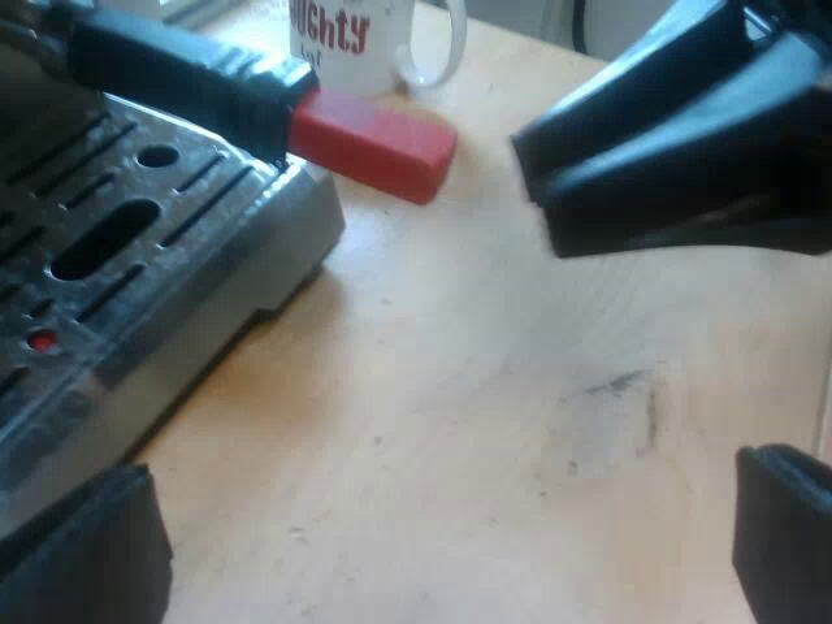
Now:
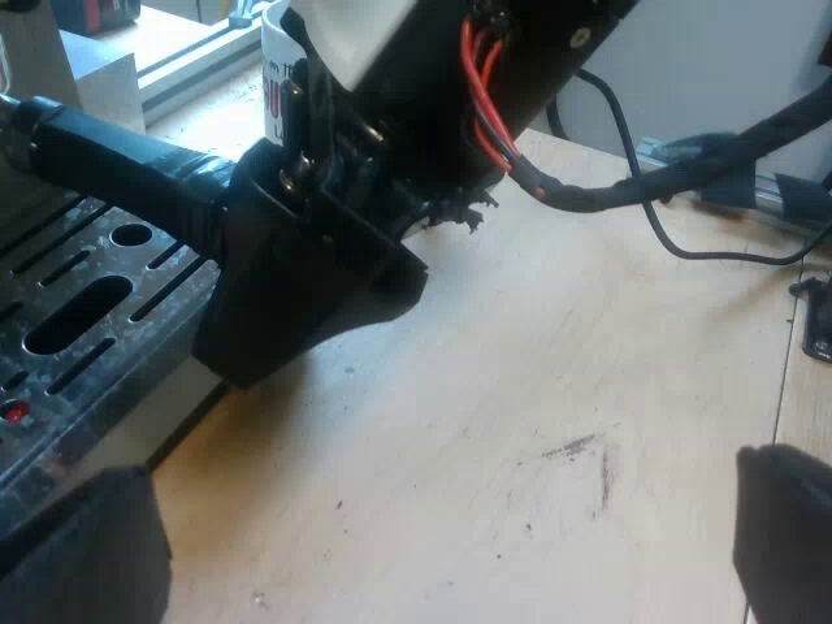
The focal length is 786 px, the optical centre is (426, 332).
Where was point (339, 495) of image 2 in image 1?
[378, 431]
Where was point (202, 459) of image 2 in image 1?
[235, 391]
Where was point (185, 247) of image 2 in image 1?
[214, 169]
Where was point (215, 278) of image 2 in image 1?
[247, 203]
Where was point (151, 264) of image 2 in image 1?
[179, 187]
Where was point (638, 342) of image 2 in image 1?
[687, 275]
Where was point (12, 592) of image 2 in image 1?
on the gripper
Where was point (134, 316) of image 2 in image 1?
[164, 242]
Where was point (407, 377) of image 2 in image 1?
[445, 310]
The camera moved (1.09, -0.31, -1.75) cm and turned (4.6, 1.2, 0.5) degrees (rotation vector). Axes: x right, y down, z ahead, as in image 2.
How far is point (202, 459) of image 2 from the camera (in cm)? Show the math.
In image 1: (235, 391)
Lens distortion: small
With the camera's turn undone = (235, 391) rotated by (-4.6, -1.2, -0.5) degrees = (216, 457)
Disparity in x = 216 - 202 = 14 px
Pixels from centre = 216 - 426 = -210 px
Depth = (focal length · move right - pixels from centre · move ahead) / disparity = (786 · 1.09 - (-210) · (-1.75)) / 14 = (856.74 - 367.5) / 14 = 489.24 / 14 = 34.9 cm
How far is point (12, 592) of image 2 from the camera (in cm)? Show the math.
In image 1: it moves with the camera, so can't triangulate
Depth by eye ≈ 8.1 cm
